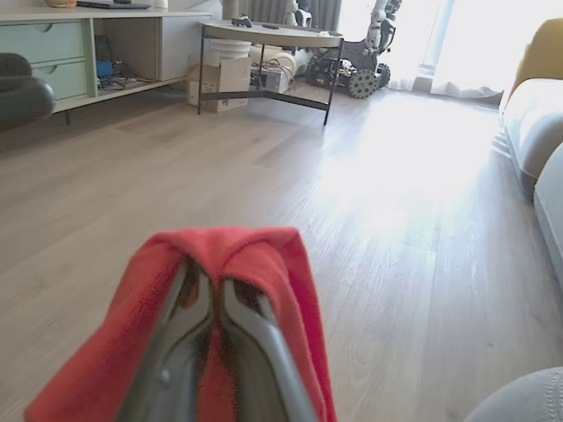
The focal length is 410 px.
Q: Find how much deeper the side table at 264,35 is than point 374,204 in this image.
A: 1.5 feet.
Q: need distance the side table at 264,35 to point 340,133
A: 2.1 feet.
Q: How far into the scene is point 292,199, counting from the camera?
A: 4.8 feet.
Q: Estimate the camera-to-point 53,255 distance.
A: 3.2 feet.
